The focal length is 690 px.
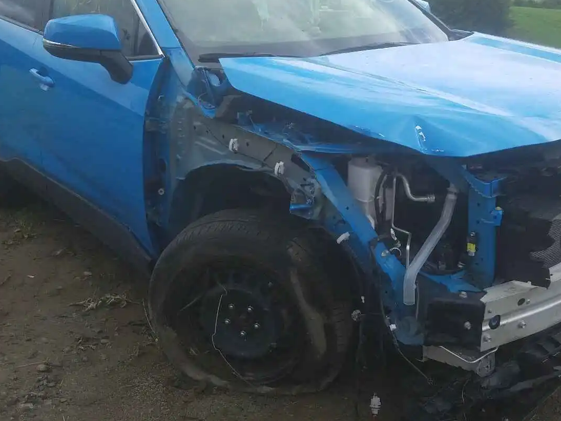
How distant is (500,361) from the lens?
2.50 meters

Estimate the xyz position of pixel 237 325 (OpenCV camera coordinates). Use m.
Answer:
(-0.18, 0.47, 2.90)

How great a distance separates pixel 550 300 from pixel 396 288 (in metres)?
0.57

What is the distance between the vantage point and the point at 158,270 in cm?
304

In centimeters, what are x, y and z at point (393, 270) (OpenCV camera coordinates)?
(38, 21, 235)

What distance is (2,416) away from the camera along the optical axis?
298cm

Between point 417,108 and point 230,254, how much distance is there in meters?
0.95

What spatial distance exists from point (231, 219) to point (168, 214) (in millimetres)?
494

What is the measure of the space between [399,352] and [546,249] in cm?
63

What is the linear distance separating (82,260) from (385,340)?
251cm

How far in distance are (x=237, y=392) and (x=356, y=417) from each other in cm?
57

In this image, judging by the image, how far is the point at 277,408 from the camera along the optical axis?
2.92 metres

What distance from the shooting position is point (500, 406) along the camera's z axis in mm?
2574

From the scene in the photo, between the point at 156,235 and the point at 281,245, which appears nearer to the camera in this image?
the point at 281,245

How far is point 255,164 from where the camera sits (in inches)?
107

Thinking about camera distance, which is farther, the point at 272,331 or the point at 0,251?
the point at 0,251

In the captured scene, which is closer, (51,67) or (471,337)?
(471,337)

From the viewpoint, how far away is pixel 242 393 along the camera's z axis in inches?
118

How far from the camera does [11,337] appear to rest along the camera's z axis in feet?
11.8

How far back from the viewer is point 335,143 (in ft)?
8.19

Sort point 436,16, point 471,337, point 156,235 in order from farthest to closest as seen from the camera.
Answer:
point 436,16 > point 156,235 > point 471,337

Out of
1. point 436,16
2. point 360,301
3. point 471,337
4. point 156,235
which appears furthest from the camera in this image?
point 436,16

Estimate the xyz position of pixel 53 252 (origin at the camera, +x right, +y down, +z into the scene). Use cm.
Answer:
(-147, 27, 460)
